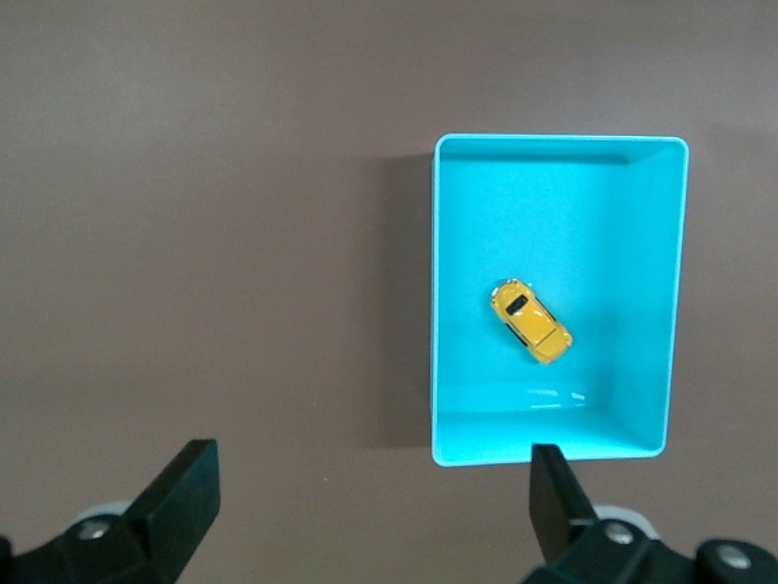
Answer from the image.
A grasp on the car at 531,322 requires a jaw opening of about 1.6 inches.
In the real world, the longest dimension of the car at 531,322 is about 4.0 inches.
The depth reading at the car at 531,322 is 22.8 inches.
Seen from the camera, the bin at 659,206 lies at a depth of 21.4 inches.
